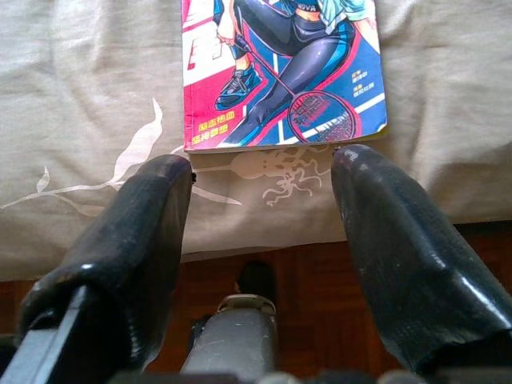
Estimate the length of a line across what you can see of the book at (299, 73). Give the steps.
Actual size: about 14.5 cm
Edge pixels: (183, 76), (381, 72)
Apparent size = sqrt((381 - 183)^2 + (76 - 72)^2) = 198 px
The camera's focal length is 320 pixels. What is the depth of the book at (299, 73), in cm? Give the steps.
Depth = focal length * actual size / apparent size = 320 * 14.5 / 198 = 23.4 cm
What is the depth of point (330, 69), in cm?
23.0
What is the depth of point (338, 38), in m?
0.232
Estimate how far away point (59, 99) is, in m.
0.260
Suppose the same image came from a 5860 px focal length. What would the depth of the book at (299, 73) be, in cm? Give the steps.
Depth = focal length * actual size / apparent size = 5860 * 14.5 / 198 = 429.1 cm
